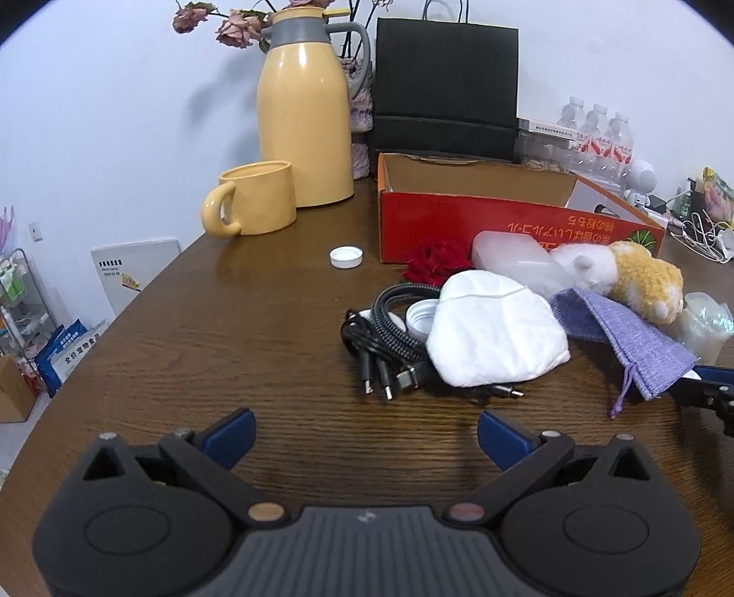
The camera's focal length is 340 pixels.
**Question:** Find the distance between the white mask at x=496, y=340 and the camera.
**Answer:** 18.0 centimeters from the camera.

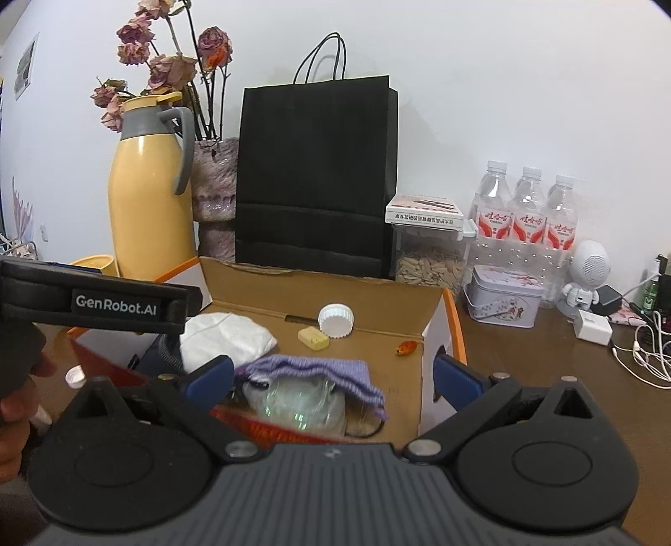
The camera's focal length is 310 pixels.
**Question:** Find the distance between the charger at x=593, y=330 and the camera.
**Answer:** 33.7 centimeters from the camera.

